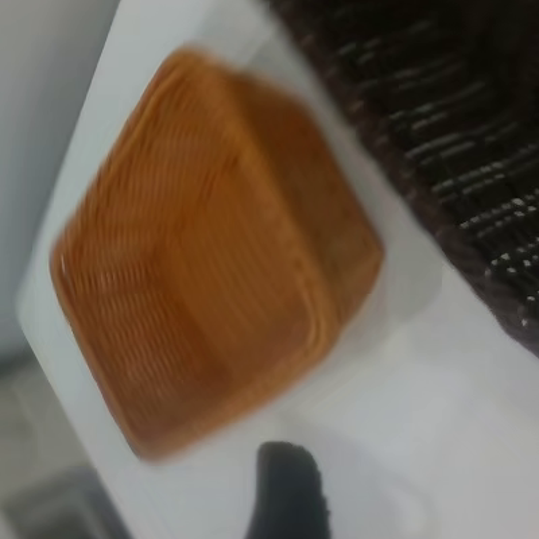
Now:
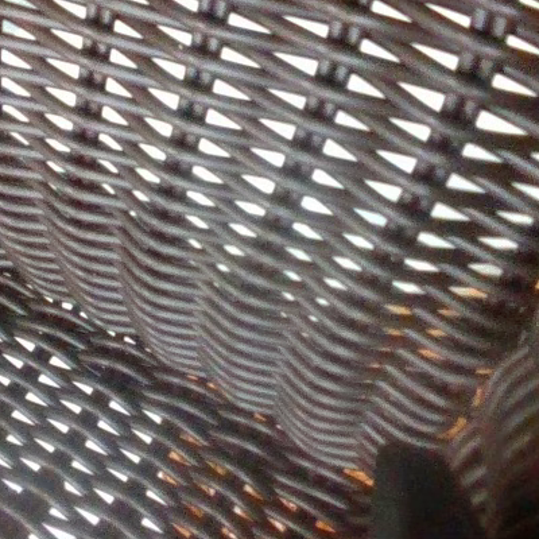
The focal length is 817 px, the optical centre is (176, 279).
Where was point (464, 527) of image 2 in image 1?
on the gripper
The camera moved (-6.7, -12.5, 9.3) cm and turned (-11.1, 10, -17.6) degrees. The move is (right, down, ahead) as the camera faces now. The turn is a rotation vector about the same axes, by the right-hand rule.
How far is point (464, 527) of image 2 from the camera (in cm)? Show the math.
In image 1: it moves with the camera, so can't triangulate
Estimated depth ≈ 9.8 cm
